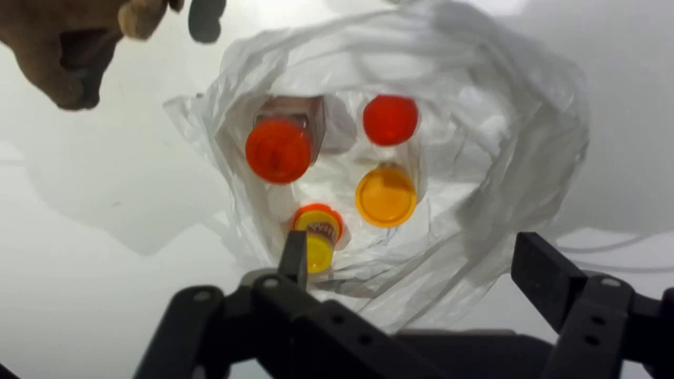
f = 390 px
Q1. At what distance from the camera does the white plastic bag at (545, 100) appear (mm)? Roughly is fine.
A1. 257 mm

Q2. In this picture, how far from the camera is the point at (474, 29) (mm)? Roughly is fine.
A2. 237 mm

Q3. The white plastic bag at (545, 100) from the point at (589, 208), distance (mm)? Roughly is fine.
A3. 179 mm

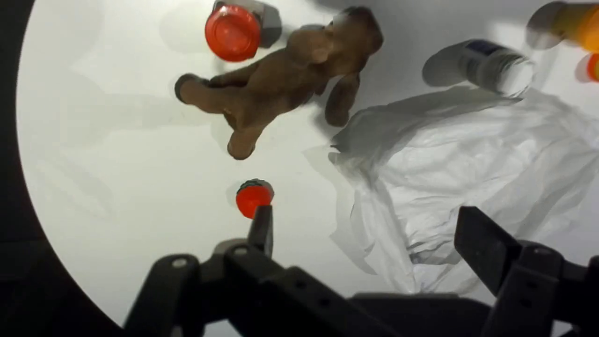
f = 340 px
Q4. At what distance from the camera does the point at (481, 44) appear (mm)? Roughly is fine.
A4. 375 mm

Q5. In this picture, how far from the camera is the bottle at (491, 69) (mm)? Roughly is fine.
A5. 337 mm

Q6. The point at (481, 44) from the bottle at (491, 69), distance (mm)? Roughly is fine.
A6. 56 mm

